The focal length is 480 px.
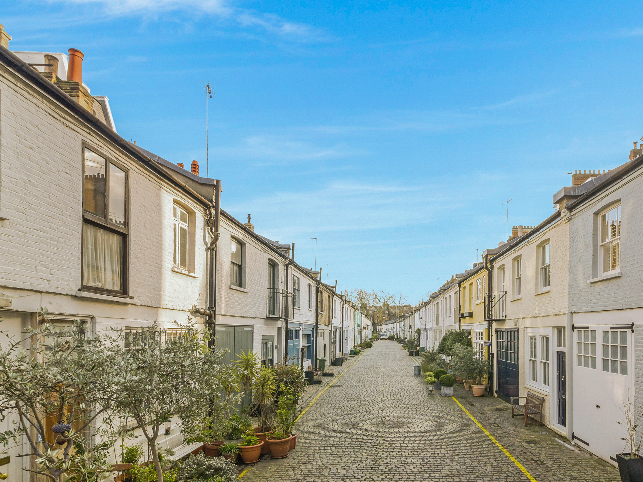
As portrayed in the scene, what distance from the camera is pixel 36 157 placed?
7.26 m

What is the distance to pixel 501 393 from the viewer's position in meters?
20.7

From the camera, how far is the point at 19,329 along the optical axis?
271 inches

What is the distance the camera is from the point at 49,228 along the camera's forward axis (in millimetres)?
7421

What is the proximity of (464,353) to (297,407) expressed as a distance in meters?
9.33

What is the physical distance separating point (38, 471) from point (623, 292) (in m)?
10.7

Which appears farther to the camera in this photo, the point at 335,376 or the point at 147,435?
the point at 335,376

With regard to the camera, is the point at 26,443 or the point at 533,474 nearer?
the point at 26,443

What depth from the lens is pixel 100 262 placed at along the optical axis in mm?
9063

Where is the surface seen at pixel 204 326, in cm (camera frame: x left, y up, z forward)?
(329, -247, 1389)

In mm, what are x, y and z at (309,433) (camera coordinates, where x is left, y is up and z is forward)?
(336, -5698, 14058)

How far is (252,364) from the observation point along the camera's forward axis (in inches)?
571

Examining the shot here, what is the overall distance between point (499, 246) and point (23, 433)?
23.4 metres

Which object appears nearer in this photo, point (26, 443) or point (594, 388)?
point (26, 443)

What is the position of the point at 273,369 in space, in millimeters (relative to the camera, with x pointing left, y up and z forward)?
(1444, -4037, 15016)

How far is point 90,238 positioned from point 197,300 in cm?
522

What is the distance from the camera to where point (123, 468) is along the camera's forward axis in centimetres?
874

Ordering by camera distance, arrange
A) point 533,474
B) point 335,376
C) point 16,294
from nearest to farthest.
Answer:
point 16,294, point 533,474, point 335,376

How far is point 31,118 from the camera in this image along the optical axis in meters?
7.19

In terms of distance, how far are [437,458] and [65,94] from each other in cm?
1049

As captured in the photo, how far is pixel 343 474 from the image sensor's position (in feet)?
32.8

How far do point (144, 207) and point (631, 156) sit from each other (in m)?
13.2

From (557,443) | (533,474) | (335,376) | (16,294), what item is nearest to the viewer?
(16,294)
